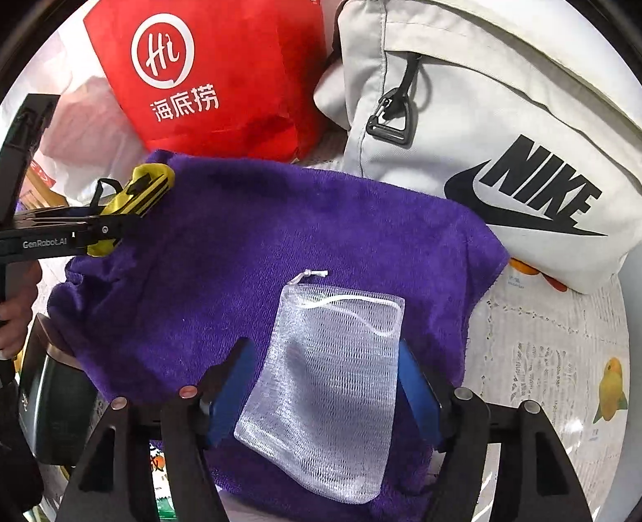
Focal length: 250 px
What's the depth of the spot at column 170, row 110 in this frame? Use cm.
19.6 centimeters

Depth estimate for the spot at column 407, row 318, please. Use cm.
14.0 centimeters

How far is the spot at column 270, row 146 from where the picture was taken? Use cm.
22.3 centimeters

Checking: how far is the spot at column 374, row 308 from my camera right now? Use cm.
13.0 centimeters

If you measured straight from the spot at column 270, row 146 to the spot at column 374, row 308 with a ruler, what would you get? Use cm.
18.0 centimeters

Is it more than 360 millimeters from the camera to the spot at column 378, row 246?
no

